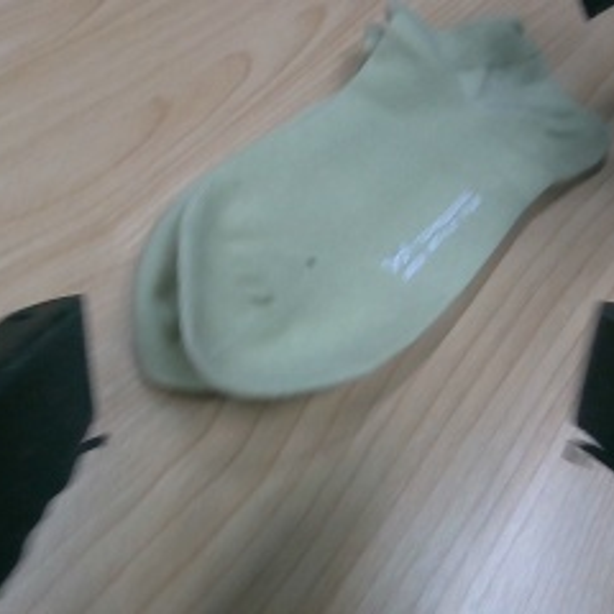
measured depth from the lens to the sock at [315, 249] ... 17.4 centimeters
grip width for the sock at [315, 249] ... 8.2 centimeters
